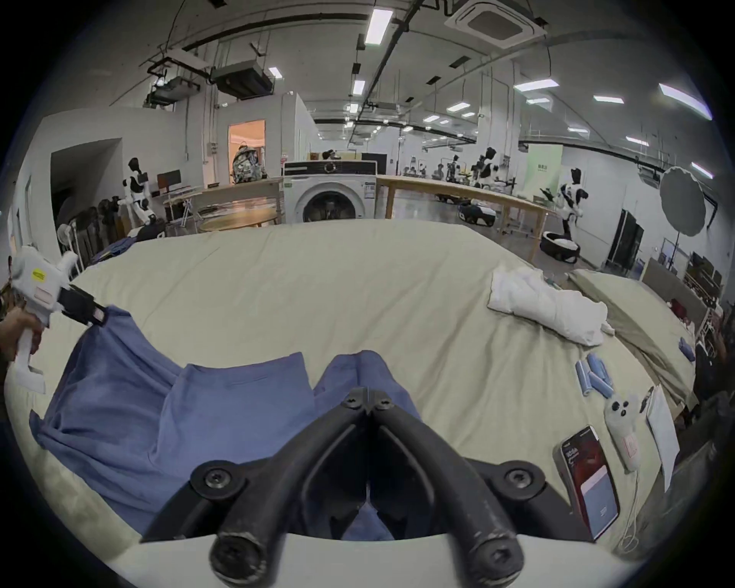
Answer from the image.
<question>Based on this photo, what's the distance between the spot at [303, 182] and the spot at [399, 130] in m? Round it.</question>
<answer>Best guess: 6.95 metres.</answer>
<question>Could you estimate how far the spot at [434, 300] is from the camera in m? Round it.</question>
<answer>About 0.40 metres from the camera.</answer>
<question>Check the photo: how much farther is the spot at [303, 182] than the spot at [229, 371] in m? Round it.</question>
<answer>0.96 metres more distance.</answer>
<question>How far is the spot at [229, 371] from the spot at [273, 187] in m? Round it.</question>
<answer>About 1.42 metres.</answer>
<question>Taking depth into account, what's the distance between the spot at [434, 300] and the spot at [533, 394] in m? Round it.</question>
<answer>About 0.24 metres, straight-line.</answer>
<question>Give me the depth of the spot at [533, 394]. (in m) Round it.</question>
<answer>I'd estimate 0.22 metres.</answer>
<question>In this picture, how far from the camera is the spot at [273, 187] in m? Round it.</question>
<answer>1.29 metres, roughly.</answer>
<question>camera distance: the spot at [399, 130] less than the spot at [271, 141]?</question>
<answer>no</answer>
